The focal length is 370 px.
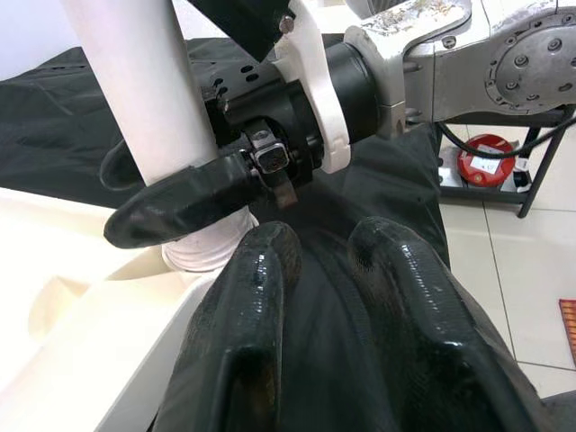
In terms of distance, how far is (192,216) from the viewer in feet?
0.476

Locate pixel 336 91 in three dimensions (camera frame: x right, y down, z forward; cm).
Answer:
(1.9, -5.4, 15.8)

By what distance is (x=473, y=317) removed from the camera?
60 mm

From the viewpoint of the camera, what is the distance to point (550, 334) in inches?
35.08

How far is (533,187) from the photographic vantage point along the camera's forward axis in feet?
3.487

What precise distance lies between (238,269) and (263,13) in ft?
0.295

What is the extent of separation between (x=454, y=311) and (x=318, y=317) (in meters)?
0.169

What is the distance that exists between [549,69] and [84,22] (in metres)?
0.190

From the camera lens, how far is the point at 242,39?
0.424 feet

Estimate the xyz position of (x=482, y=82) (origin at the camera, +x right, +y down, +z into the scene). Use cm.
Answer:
(8.6, -6.0, 16.4)

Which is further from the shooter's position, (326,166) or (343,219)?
(343,219)

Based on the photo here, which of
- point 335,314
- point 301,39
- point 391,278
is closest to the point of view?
point 391,278

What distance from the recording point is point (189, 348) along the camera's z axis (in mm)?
61

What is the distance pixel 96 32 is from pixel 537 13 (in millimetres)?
171

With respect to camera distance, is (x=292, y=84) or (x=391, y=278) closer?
(x=391, y=278)

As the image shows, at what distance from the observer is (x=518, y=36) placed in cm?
15.1

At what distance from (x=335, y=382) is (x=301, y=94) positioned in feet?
0.484

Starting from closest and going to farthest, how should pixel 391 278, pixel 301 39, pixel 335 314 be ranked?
pixel 391 278
pixel 301 39
pixel 335 314

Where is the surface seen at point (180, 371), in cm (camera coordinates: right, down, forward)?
(-1.8, 2.6, 6.0)

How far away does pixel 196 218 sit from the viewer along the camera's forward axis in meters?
0.146

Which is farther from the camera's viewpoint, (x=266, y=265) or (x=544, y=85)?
(x=544, y=85)

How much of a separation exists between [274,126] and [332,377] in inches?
5.31

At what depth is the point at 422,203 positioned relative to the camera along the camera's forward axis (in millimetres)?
286
